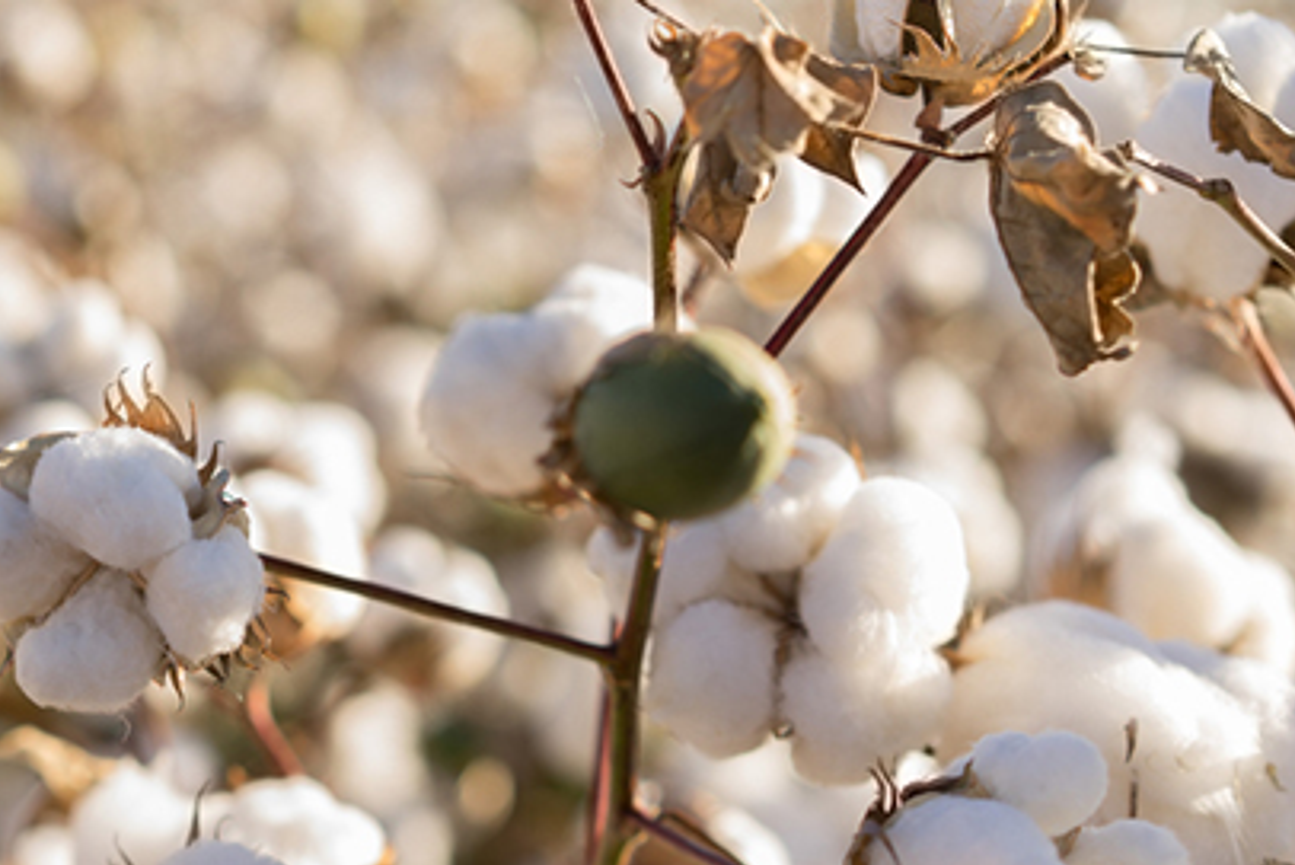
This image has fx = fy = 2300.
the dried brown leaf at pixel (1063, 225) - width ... 2.4 cm.
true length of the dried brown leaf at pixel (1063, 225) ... 5.0 cm.
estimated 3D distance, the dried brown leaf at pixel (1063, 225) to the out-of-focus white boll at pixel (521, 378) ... 11.8 cm.
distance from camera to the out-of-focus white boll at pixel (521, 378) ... 46.9 cm.
